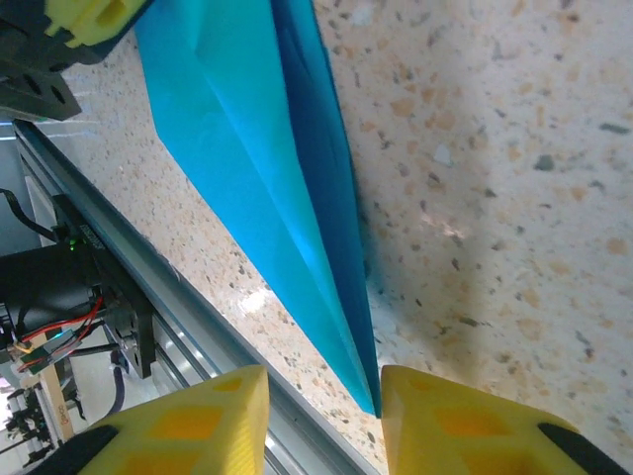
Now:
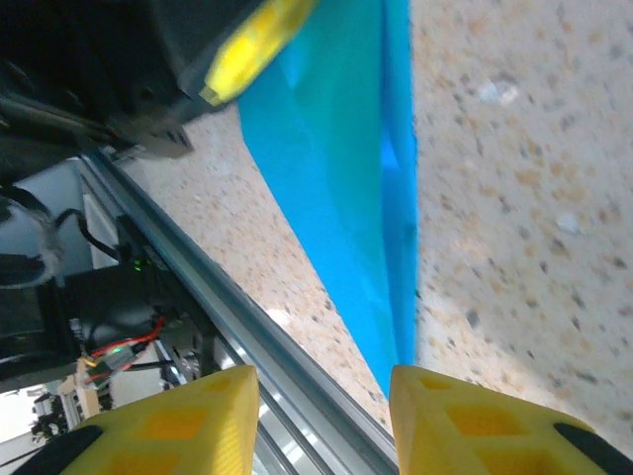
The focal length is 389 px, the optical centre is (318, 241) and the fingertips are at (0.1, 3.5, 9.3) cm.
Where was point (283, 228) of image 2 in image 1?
[194, 192]
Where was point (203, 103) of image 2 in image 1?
[58, 46]
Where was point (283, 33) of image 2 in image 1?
out of view
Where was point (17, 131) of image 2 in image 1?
out of view
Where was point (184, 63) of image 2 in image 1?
out of view
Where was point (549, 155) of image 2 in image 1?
[419, 79]
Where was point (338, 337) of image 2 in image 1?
[253, 302]
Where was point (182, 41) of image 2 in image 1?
out of view
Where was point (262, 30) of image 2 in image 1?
out of view
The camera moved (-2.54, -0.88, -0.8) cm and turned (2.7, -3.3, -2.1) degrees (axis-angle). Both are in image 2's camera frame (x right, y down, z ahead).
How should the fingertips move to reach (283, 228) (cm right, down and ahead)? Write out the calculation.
Match in image 1: (194, 192)
Lens distortion: small
With the camera's turn undone = (194, 192) rotated by (-2.7, 3.3, 2.1) degrees = (220, 207)
Parallax in x = 220 - 283 = -63 px
Pixels from centre = 220 - 318 = -98 px
Depth = (focal length * move right - pixels from centre * move ahead) / parallax = (389 * (-2.54) - (-98) * (-0.8)) / (-63) = (-988.06 - 78.4) / (-63) = -1066.46 / (-63) = 16.9 cm
Right of the camera = (x - centre x) * depth / focal length = (283 - 318) * 16.9 / 389 = -1.5 cm
Down from the camera = (y - centre y) * depth / focal length = (228 - 241) * 16.9 / 389 = -0.6 cm
From the fingertips = (right, down, depth) - fingertips = (-1.5, -0.6, 16.9) - (0.1, 3.5, 9.3) = (-1.6, -4.1, 7.6) cm
Would closing now pinch that exact spot? no
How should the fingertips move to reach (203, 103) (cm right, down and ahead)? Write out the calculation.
Match in image 1: (58, 46)
Lens distortion: small
With the camera's turn undone = (58, 46) rotated by (-2.7, 3.3, 2.1) degrees = (101, 66)
Parallax in x = 101 - 203 = -102 px
Pixels from centre = 101 - 318 = -217 px
Depth = (focal length * move right - pixels from centre * move ahead) / parallax = (389 * (-2.54) - (-217) * (-0.8)) / (-102) = (-988.06 - 173.6) / (-102) = -1161.66 / (-102) = 11.4 cm
Right of the camera = (x - centre x) * depth / focal length = (203 - 318) * 11.4 / 389 = -3.4 cm
Down from the camera = (y - centre y) * depth / focal length = (103 - 241) * 11.4 / 389 = -4.0 cm
From the fingertips = (right, down, depth) - fingertips = (-3.4, -4.0, 11.4) - (0.1, 3.5, 9.3) = (-3.5, -7.5, 2.1) cm
Would closing now pinch that exact spot? no
